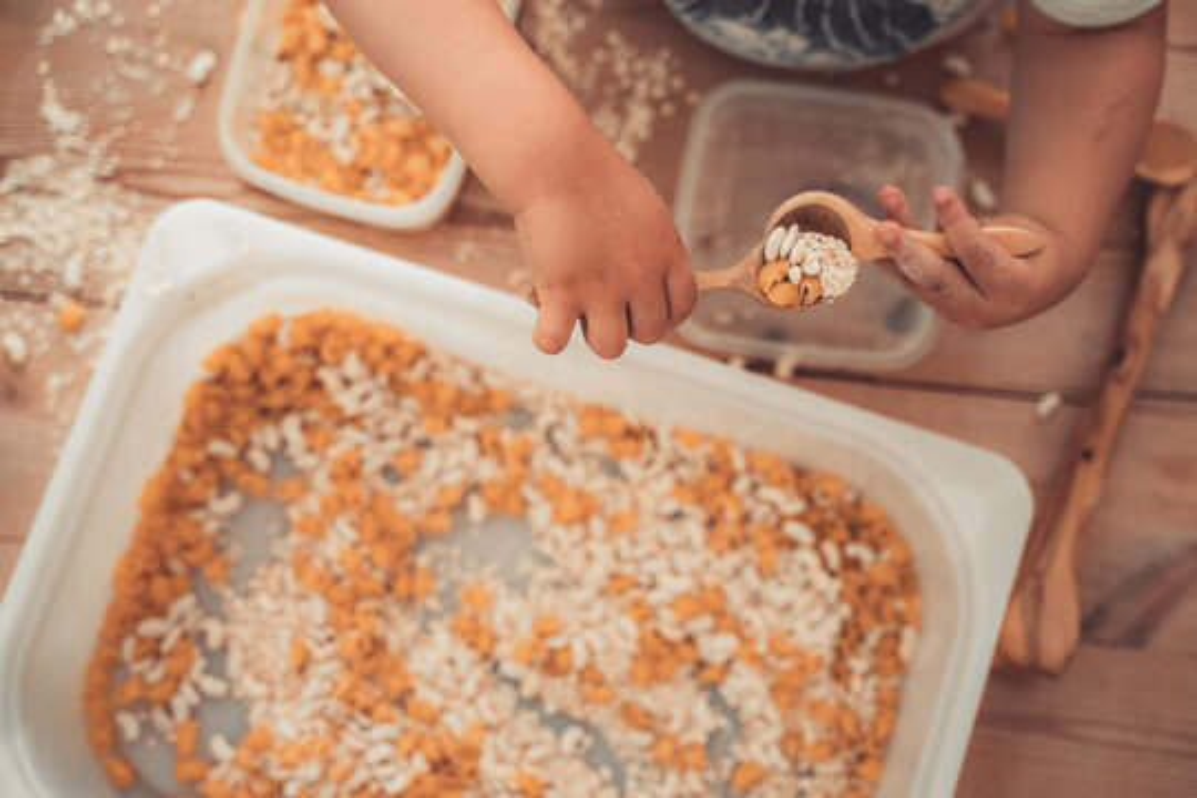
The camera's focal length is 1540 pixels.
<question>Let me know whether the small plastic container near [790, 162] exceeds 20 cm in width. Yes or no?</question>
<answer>No</answer>
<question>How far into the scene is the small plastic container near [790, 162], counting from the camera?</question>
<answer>Approx. 71.1 cm</answer>
